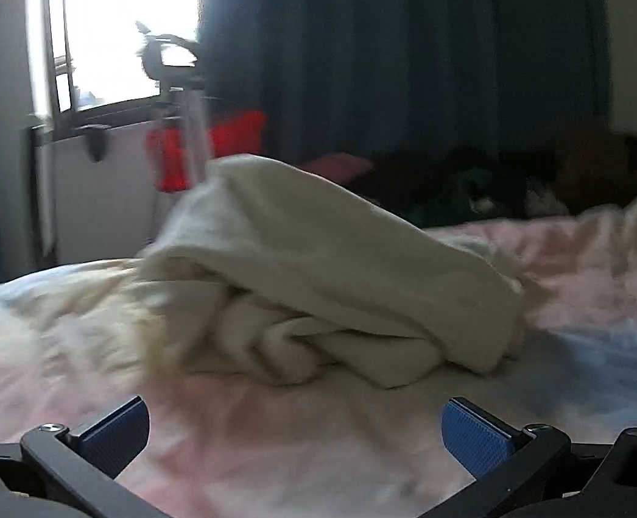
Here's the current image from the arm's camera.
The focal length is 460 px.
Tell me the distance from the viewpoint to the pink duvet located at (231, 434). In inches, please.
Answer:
12.0 in.
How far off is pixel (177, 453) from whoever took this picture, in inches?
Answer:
11.2 in.
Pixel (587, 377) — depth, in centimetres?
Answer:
33.3 cm.
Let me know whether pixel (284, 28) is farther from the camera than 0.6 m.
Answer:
Yes.
